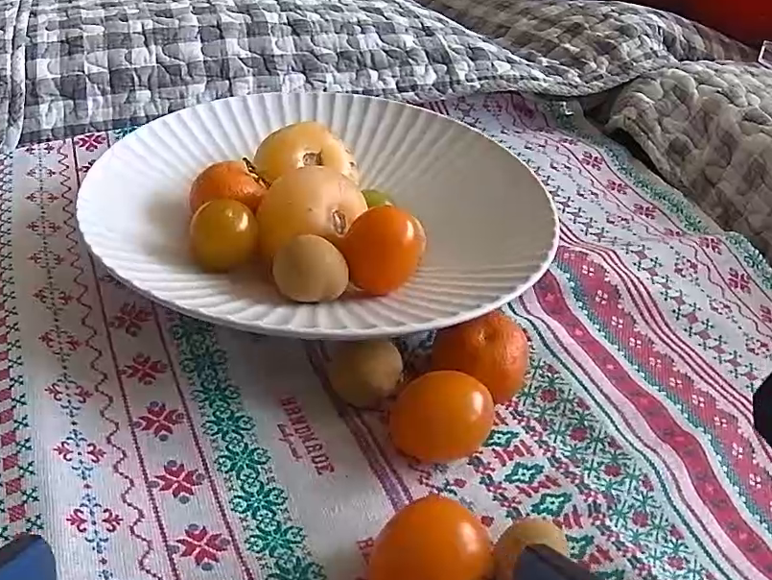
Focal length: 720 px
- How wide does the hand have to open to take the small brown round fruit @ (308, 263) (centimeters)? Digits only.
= 2.8
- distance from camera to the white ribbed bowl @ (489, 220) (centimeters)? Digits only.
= 31.7
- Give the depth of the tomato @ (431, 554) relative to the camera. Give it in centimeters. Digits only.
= 19.6
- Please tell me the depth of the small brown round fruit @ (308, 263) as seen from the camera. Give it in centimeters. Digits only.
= 27.0
